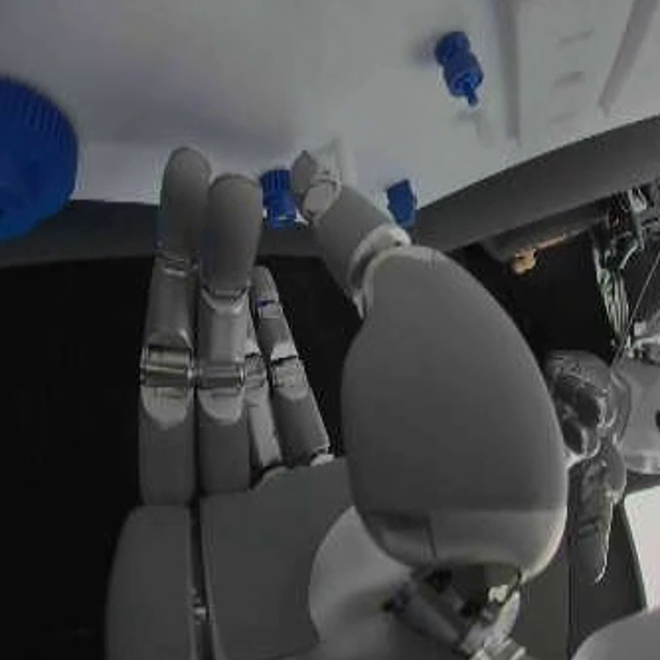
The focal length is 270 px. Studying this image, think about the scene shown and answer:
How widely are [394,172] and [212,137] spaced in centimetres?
11.7

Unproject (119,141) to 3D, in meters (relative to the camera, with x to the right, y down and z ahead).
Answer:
(-0.081, -0.056, 0.071)

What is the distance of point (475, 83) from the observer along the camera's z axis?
67 mm

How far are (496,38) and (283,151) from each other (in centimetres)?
10.1

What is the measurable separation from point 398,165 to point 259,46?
0.114m

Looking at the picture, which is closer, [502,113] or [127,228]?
[502,113]

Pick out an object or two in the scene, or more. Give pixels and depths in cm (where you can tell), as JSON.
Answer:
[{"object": "blue gear", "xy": [0, 157]}, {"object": "blue peg", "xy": [453, 56], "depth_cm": 6.5}]

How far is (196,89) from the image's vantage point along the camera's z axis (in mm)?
66

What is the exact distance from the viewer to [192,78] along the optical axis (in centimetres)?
6.1

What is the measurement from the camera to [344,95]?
0.088 metres

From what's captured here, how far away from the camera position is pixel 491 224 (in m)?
0.396

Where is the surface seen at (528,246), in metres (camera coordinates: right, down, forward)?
(0.960, -0.311, 1.035)

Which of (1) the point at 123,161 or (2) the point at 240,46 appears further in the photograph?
(1) the point at 123,161

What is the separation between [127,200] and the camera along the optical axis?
0.109 metres

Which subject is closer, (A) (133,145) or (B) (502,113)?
(A) (133,145)

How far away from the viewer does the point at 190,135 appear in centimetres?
8.5

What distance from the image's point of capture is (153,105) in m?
0.065

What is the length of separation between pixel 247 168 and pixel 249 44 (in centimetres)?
6.4
